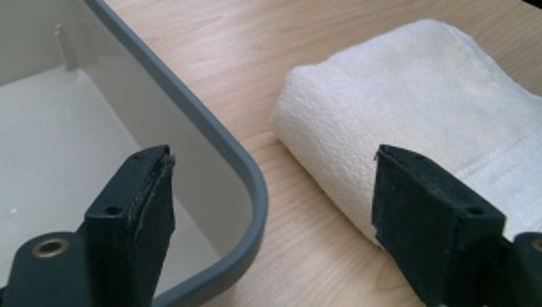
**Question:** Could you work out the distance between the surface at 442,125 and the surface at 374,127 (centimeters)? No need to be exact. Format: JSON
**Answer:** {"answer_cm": 5}

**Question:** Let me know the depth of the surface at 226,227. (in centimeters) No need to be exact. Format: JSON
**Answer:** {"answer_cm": 19}

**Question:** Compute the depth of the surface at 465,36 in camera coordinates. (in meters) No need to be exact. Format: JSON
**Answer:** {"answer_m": 0.30}

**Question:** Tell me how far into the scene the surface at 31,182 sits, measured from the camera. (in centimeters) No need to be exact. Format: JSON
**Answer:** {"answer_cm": 23}

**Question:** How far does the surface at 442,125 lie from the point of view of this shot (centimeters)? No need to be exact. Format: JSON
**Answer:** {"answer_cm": 24}

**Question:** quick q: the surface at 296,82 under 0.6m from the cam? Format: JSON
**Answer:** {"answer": true}

